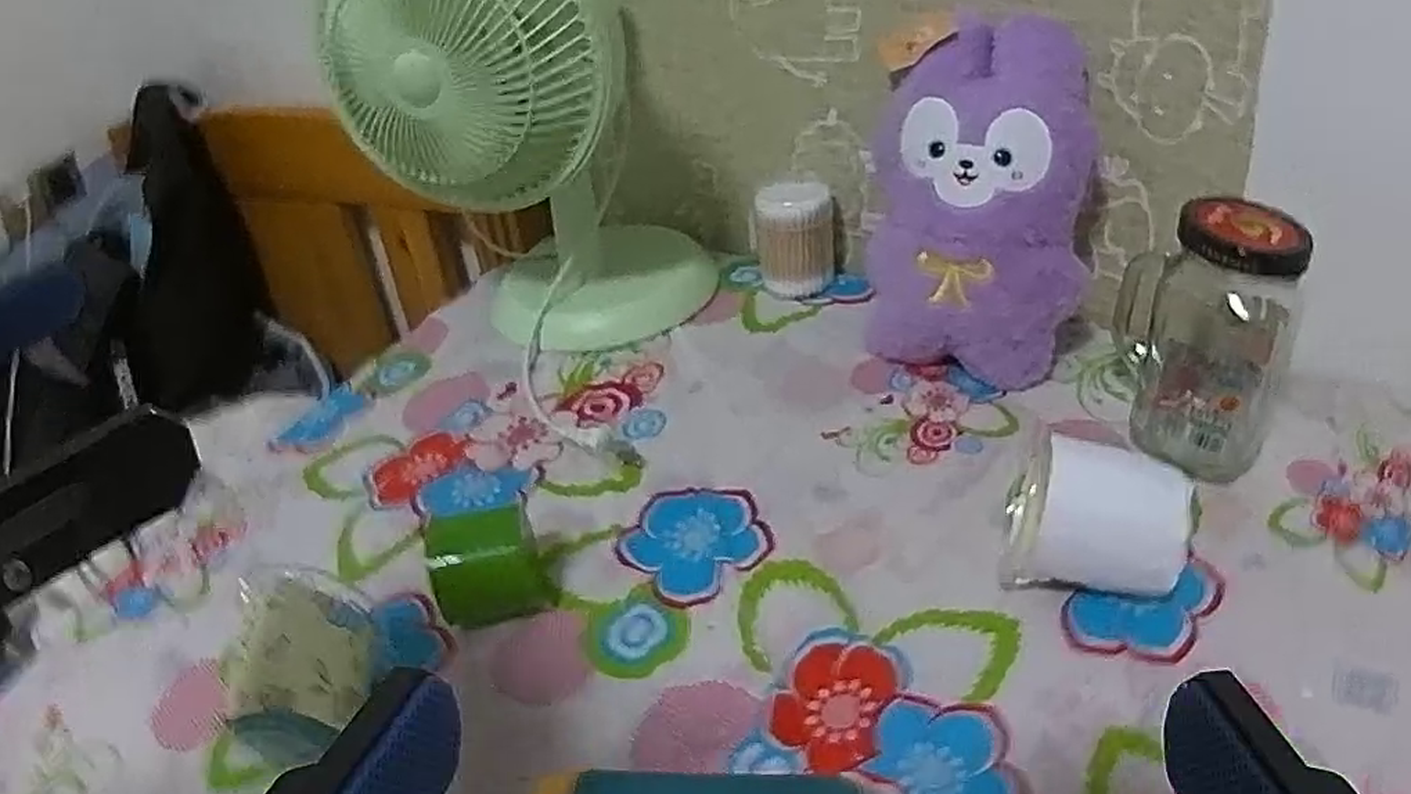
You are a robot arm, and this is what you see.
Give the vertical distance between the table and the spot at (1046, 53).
approximately 0.191m

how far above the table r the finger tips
approximately 0.193m

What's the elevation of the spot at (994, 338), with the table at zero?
approximately 0.036m

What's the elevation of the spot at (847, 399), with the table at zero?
approximately 0.000m

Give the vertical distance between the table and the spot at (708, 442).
approximately 0.000m

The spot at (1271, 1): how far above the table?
approximately 0.243m

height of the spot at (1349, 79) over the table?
approximately 0.206m

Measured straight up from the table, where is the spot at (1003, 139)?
approximately 0.145m

